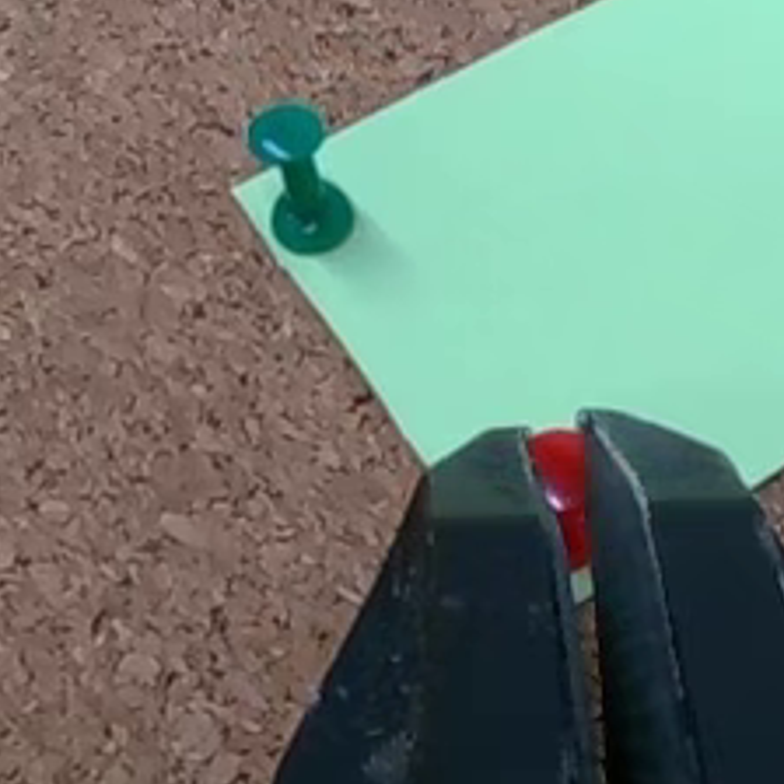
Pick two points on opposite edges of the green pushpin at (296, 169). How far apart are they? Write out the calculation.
Real size ~ 1.4 cm
Endpoints: (277, 107), (322, 250)
Size in pixels = sqrt((322 - 277)**2 + (250 - 107)**2) = 150 px
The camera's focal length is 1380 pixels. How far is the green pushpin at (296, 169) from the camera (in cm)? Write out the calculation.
Depth = focal length * real size / size in pixels = 1380 * 1.4 / 150 = 12.9 cm
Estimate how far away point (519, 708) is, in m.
0.07
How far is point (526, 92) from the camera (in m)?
0.14
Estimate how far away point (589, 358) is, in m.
0.12
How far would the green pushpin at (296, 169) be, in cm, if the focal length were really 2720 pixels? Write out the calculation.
Depth = focal length * real size / size in pixels = 2720 * 1.4 / 150 = 25.4 cm
